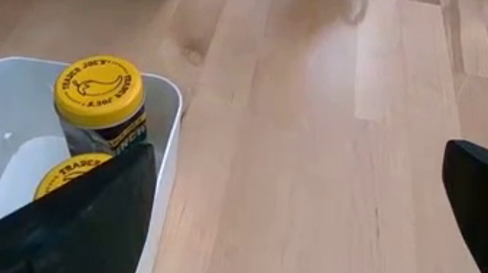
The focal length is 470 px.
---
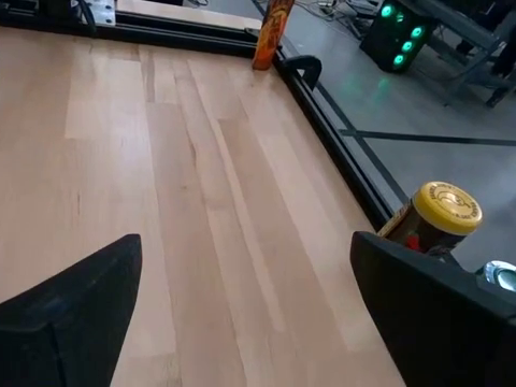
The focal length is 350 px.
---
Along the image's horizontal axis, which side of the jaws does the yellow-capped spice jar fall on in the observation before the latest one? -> Left
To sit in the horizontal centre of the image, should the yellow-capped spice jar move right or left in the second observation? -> Left
